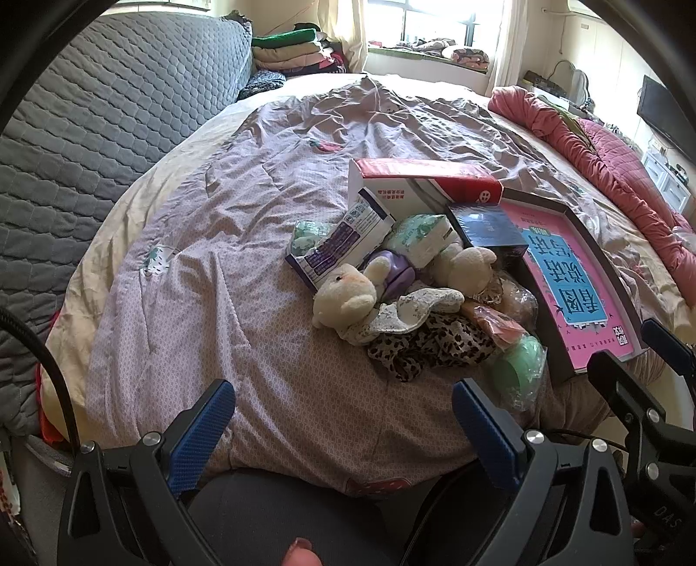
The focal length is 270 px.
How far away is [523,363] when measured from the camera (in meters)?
0.173

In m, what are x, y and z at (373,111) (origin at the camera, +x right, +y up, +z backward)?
(0.074, 0.501, -0.562)

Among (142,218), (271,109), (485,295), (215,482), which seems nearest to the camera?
(215,482)

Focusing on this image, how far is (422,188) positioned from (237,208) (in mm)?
243

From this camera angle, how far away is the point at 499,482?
60mm

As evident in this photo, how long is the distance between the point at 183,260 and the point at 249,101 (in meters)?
0.915

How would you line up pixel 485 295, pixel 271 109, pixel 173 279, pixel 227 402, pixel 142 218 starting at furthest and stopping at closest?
1. pixel 271 109
2. pixel 142 218
3. pixel 173 279
4. pixel 485 295
5. pixel 227 402

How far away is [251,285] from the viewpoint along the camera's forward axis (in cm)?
24.7

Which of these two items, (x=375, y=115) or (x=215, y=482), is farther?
(x=375, y=115)

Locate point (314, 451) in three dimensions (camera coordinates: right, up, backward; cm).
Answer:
(-2.2, -10.8, -17.4)

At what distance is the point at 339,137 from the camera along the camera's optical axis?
1.630 feet

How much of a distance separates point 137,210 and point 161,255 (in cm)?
16.4

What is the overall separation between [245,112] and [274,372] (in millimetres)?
846

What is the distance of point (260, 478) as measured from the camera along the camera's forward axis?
0.541ft

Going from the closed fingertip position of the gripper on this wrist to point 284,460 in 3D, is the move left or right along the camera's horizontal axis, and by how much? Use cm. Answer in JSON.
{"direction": "left", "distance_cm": 4.5}

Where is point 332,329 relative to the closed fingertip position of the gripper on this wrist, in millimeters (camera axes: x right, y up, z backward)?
(-11, 14, -90)

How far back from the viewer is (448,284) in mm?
221

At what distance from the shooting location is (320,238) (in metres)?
0.253

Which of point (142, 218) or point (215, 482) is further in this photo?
point (142, 218)

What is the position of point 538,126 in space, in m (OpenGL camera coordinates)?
(0.819, 0.753, -0.716)

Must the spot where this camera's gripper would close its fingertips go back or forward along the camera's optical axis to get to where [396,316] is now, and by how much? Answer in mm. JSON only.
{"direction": "forward", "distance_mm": 59}

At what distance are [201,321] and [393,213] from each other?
8.86 inches

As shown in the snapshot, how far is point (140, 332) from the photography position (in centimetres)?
20.8

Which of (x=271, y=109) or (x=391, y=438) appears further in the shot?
(x=271, y=109)

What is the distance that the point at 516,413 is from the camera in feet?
0.624

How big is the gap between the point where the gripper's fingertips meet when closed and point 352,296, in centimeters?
6.8

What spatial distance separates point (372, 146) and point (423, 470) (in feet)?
1.770
